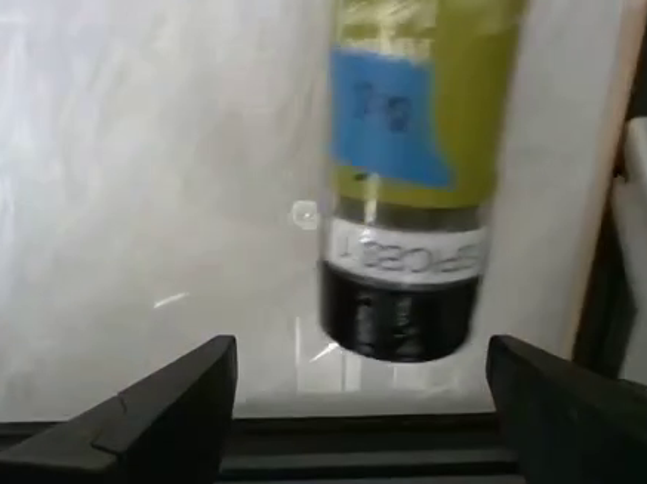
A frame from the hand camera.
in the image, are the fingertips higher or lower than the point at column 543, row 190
In the image, the fingertips appear lower than the point at column 543, row 190.

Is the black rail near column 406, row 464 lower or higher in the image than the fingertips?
The black rail near column 406, row 464 is lower in the image.

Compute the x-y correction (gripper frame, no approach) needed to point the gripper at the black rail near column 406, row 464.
To center the black rail near column 406, row 464 on the tool axis, the gripper moves 2.2 centimeters to the right and 7.5 centimeters down.

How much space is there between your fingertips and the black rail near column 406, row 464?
Close to 9.3 centimeters.

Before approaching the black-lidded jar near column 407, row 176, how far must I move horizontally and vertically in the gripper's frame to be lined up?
Move 0.8 centimeters to the right and 3.9 centimeters up.

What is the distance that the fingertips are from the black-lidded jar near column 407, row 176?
4.1 centimeters away.

